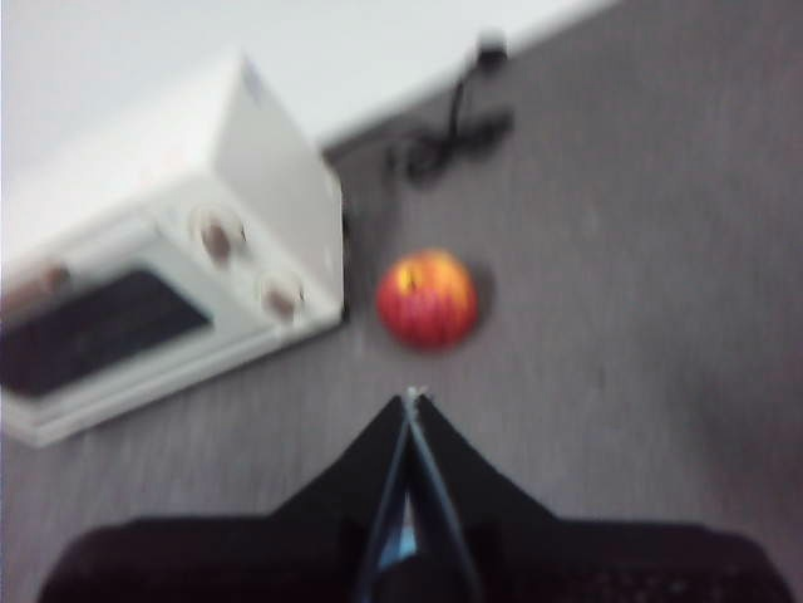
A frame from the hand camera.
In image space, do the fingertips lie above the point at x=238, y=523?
Yes
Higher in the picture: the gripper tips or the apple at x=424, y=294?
The apple at x=424, y=294
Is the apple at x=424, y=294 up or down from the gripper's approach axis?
Down
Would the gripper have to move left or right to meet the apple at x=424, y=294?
Right
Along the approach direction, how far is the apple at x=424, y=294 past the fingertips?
10.4 inches
